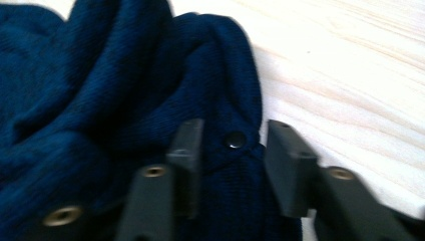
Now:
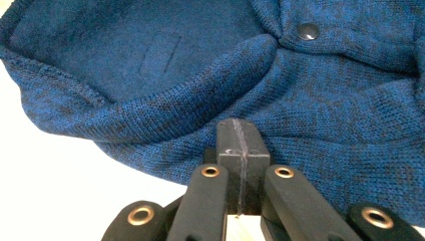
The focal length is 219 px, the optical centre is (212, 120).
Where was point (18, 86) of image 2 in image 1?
out of view
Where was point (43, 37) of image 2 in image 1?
out of view
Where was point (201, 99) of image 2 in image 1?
out of view
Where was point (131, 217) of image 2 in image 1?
on the gripper
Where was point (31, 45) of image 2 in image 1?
out of view
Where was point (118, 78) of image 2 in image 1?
out of view
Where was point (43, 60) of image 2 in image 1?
out of view
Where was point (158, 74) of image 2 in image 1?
out of view
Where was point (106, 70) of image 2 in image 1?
out of view
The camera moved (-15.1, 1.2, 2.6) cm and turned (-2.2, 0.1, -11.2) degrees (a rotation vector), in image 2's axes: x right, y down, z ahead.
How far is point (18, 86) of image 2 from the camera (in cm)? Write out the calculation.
In image 1: out of view, so can't triangulate
Depth by eye: about 13.2 cm
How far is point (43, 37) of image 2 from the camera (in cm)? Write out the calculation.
In image 1: out of view, so can't triangulate
Depth by eye: about 16.2 cm
